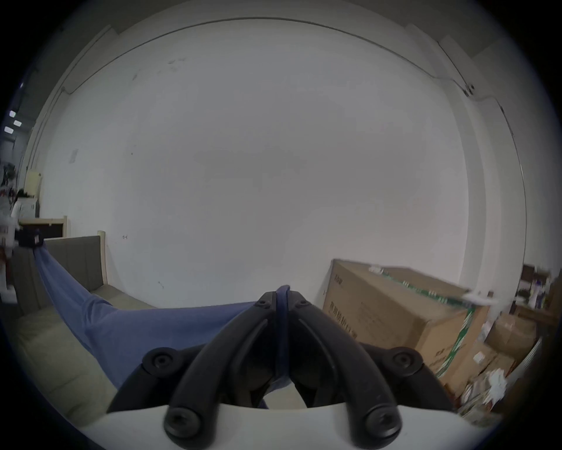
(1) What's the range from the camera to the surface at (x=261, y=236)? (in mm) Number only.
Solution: 798
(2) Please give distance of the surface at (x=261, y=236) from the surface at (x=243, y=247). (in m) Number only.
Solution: 0.102
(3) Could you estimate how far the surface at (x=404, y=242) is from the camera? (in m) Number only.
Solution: 0.821
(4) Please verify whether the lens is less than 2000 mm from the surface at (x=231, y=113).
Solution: yep
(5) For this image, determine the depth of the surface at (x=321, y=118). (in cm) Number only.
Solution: 79.1
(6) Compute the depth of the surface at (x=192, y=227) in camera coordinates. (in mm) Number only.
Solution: 783
